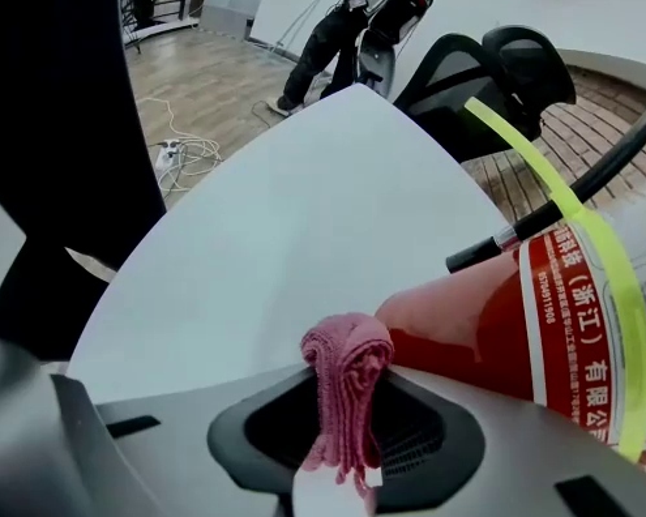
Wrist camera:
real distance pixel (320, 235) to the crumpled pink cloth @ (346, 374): 11.6cm
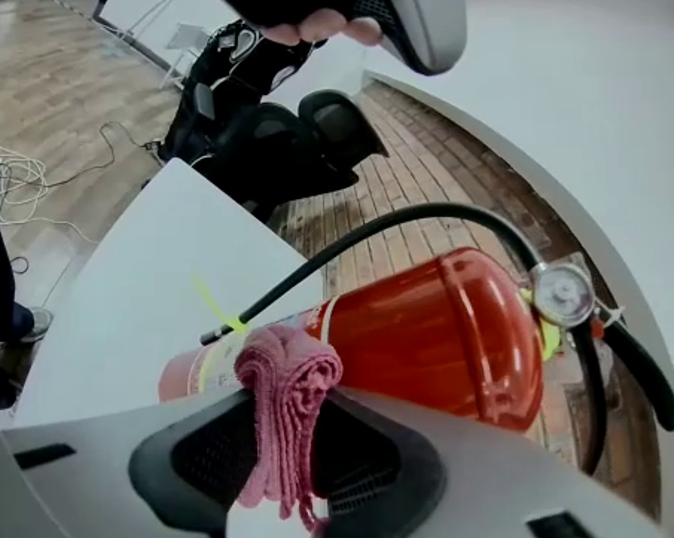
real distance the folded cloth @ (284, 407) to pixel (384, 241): 71.1cm
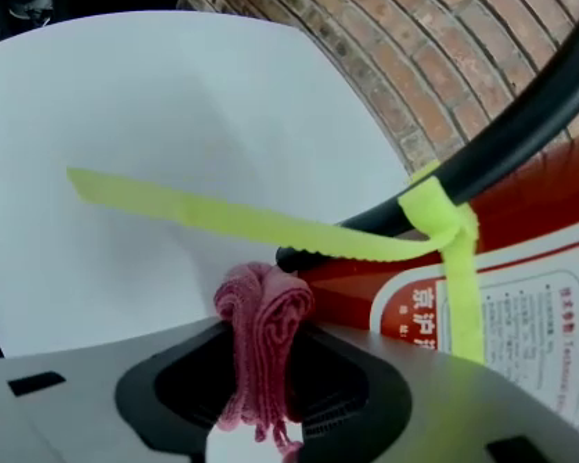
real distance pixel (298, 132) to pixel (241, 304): 22.8cm
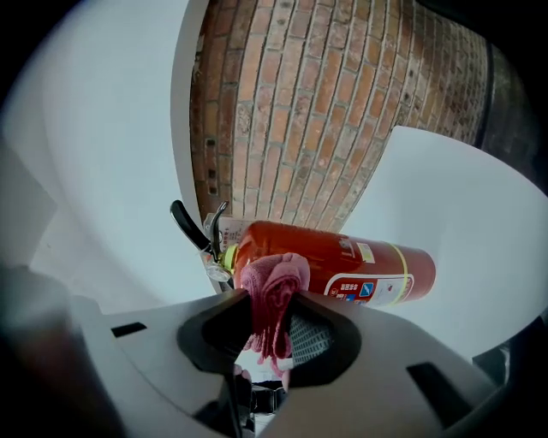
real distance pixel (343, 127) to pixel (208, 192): 58.1cm
